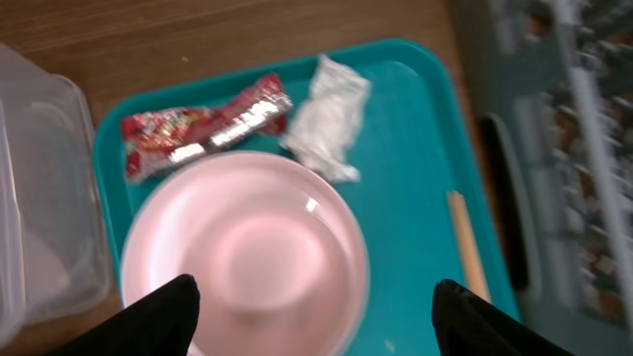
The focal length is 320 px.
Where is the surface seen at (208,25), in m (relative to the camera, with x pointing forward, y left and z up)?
(0.281, 0.096, 0.136)

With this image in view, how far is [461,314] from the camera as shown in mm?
78

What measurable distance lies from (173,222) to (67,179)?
3.20 inches

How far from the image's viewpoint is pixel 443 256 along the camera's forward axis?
0.904ft

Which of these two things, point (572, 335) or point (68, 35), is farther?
point (68, 35)

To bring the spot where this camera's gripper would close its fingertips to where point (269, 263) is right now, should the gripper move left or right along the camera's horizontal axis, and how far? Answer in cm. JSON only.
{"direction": "left", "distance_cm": 3.7}

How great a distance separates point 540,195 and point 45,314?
1.270 feet

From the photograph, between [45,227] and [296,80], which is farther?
[296,80]

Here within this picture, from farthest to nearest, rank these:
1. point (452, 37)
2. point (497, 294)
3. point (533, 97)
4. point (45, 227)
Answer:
point (452, 37) → point (497, 294) → point (533, 97) → point (45, 227)

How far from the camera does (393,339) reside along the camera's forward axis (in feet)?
0.88

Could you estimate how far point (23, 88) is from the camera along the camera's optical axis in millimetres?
214

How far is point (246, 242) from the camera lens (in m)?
0.25

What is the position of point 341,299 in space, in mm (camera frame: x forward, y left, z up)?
(249, -19, -93)

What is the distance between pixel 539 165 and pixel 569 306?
0.10 m

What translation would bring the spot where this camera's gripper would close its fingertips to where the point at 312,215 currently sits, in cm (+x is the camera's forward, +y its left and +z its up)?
(15.6, 0.3, 0.6)

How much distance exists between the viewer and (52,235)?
20.5cm

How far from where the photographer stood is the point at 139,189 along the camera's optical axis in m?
0.27

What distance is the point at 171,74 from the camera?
276 mm

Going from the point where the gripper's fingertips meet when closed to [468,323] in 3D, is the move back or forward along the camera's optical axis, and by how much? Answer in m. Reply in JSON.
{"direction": "back", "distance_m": 0.021}

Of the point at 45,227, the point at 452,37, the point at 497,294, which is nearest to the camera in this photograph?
the point at 45,227

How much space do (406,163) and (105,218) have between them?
24.8cm

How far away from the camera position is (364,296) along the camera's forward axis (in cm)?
24.8

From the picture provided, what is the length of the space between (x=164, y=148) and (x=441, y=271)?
0.25m

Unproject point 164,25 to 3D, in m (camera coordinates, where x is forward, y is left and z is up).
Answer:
(0.279, 0.134, 0.135)

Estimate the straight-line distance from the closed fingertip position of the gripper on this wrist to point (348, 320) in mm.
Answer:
168

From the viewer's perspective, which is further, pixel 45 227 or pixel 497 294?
pixel 497 294

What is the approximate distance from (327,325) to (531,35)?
10.15 inches
